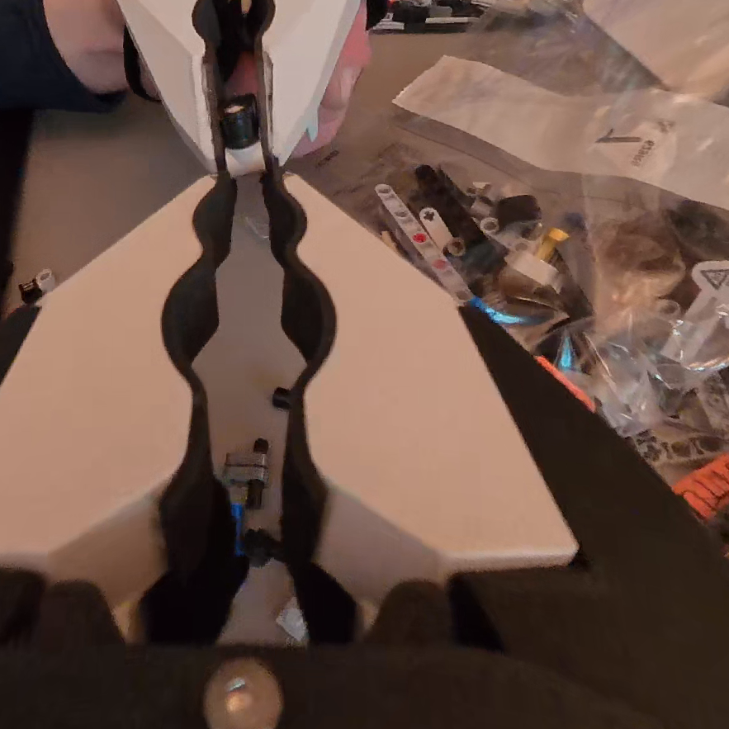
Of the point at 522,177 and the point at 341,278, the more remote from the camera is the point at 522,177.
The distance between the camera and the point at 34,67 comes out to 30.2 centimeters.
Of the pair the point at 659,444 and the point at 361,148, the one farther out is the point at 361,148.
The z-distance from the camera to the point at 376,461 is 7.7 centimeters.
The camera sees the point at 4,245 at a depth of 29.3 centimeters.
